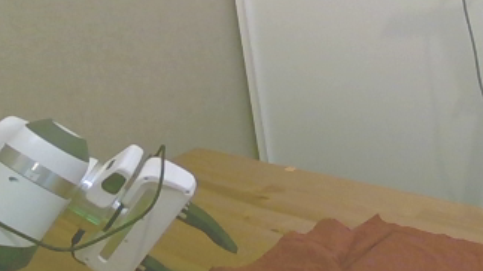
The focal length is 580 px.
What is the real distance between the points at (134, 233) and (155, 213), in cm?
4.4
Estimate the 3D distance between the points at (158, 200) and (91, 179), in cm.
9.0
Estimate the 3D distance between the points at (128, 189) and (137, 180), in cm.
1.8
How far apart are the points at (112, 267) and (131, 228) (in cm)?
7.3
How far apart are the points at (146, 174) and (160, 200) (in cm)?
4.4
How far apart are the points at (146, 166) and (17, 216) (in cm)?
16.9
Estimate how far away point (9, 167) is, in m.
0.66
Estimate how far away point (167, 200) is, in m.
0.77
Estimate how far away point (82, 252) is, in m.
0.80
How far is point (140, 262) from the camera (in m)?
0.81
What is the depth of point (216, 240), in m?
0.79
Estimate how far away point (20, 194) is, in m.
0.64
